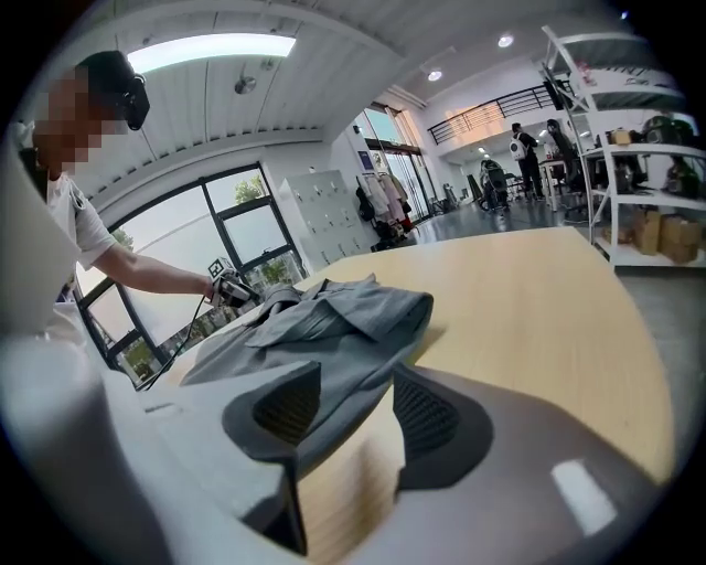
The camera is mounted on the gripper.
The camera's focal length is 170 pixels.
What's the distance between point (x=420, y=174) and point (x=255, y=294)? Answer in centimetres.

584.1 centimetres

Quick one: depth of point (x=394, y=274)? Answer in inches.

16.6 inches

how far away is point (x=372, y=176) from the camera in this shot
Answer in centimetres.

296.8 centimetres

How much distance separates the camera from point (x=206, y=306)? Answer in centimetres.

188.8 centimetres

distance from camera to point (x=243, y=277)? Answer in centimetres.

216.1 centimetres

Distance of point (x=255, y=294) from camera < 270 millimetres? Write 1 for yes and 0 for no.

0

